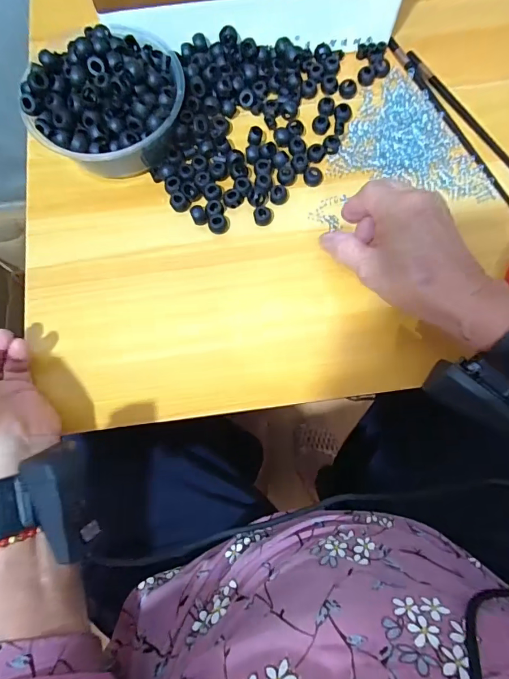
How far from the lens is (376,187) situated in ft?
1.030

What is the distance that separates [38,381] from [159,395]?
0.104 meters

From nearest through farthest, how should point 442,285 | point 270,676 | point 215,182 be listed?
point 270,676
point 442,285
point 215,182

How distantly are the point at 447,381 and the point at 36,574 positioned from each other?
312mm

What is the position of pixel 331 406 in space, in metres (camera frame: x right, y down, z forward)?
(0.159, 0.138, 0.837)

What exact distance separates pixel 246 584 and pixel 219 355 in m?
0.196

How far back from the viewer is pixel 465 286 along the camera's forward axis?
0.281 meters

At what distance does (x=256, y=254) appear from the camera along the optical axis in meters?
0.393

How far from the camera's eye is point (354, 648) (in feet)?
0.781

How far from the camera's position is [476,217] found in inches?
15.18

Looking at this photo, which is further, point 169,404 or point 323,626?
point 169,404

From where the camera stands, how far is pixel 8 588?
253 mm

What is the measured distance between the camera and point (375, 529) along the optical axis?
36.4 cm

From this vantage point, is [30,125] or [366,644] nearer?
[366,644]

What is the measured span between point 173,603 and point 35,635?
0.112 meters

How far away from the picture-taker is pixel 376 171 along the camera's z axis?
391mm

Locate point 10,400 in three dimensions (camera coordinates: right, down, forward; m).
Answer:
(-0.174, 0.044, 0.290)

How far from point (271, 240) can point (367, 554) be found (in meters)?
0.287

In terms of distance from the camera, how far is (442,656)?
0.228 meters

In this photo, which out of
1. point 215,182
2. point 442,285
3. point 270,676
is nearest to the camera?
point 270,676

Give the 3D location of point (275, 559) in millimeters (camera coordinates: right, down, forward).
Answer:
(18, 187, 345)

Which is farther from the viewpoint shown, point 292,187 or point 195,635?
point 292,187

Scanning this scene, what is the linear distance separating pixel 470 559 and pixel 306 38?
20.79 inches
